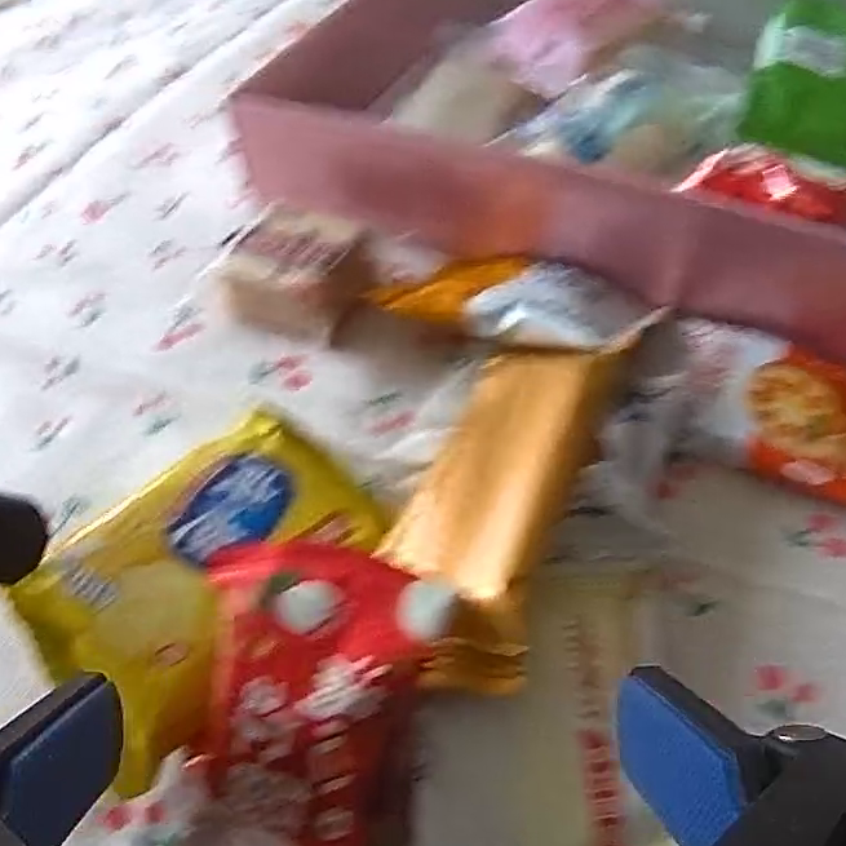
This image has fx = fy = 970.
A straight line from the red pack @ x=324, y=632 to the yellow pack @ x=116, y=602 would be 5 centimetres long.
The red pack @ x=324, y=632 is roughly 4 centimetres across.
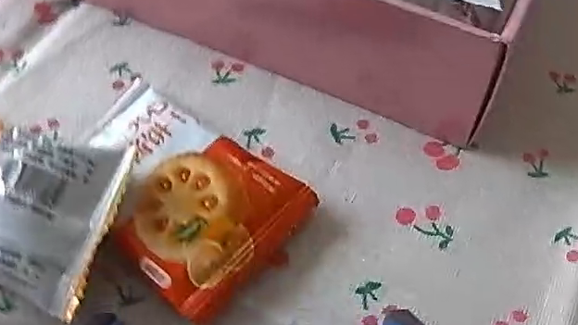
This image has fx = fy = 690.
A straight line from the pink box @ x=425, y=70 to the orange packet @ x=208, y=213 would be 7 centimetres long.
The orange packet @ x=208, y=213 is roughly 4 centimetres across.
